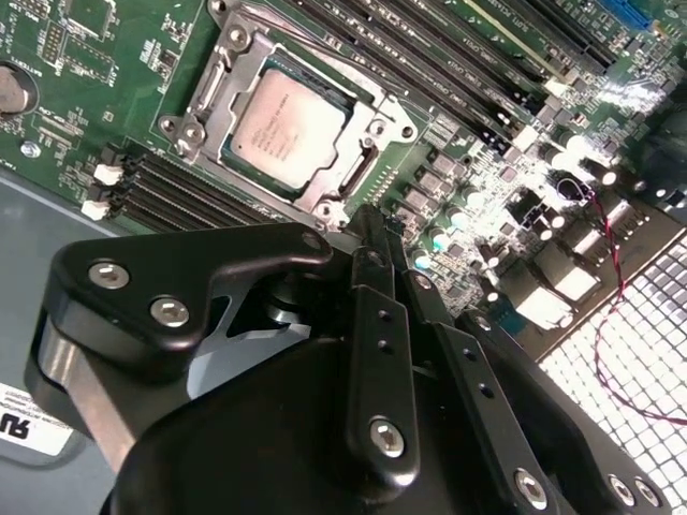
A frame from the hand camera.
Question: Please report the distance between the lens and pixel x=178, y=73. Answer in centimetres.
Answer: Around 18.4 centimetres.

Question: What is the distance between the camera and pixel x=284, y=67 in centimetres?
Answer: Around 17.8 centimetres.

Question: Is it more than 10 centimetres from the camera to pixel x=483, y=190?
Answer: Yes.

Question: Depth reading at pixel x=204, y=170 in centimetres?
Answer: Around 20.3 centimetres.

Question: Distance of pixel x=26, y=486 from camera < 8 centimetres?
Answer: No.

Question: Does the camera see pixel x=335, y=480 from a shorter distance than pixel x=589, y=291?
Answer: Yes.

Question: Please compute the straight-line distance between pixel x=26, y=486 and pixel x=589, y=291. Answer in centimetres.
Answer: Around 23.0 centimetres.

